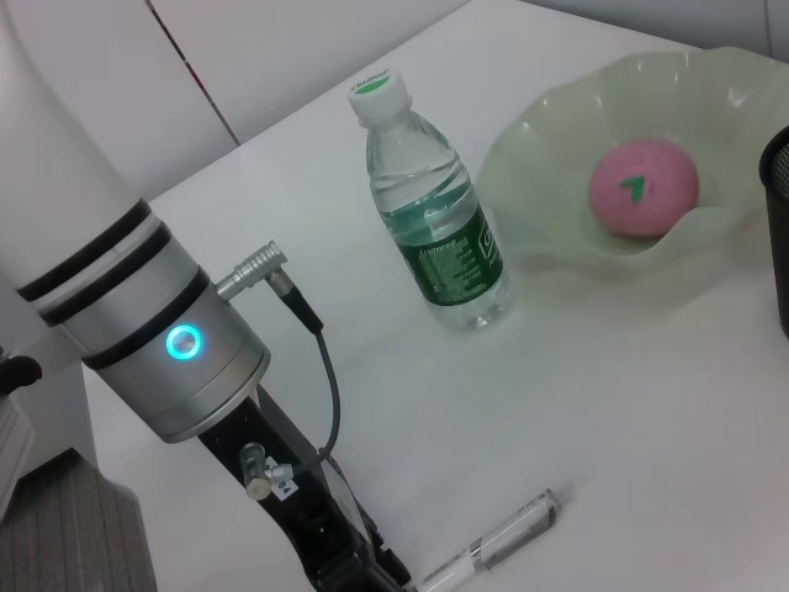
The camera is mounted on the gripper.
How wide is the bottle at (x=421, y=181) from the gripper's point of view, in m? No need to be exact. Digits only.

0.06

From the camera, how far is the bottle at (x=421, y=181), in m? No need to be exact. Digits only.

0.43

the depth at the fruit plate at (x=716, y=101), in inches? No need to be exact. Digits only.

21

